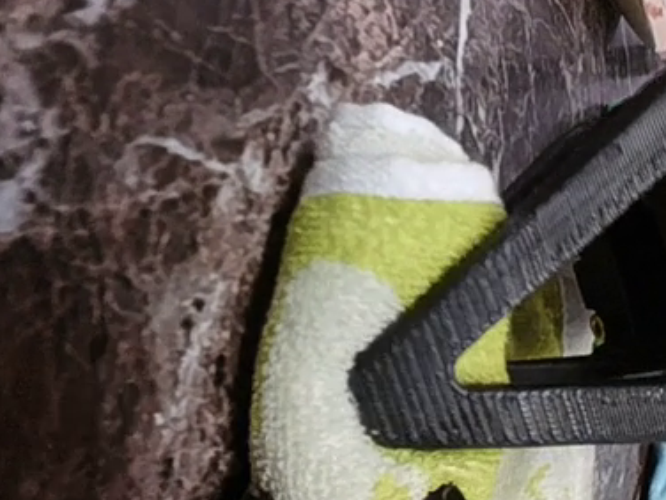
1. Give me the range from the camera to the towel located at 332,364.
9.0 centimetres
2. Range to the surface at 542,481?
11.5 centimetres
3. What depth does the camera see the surface at 512,445 at?
8.5 centimetres
4. The surface at 257,50: less than 18 centimetres from camera? Reply YES or NO.
YES
5. Which is the far one, the surface at 215,18 or the surface at 15,474?
the surface at 215,18
6. distance from the surface at 163,493 to the towel located at 332,364?
3.5 centimetres
7. Depth of the surface at 82,477 from the viewer?
7.9 centimetres
8. What is the direct line distance between the surface at 542,481 and the surface at 512,445?
3.9 centimetres
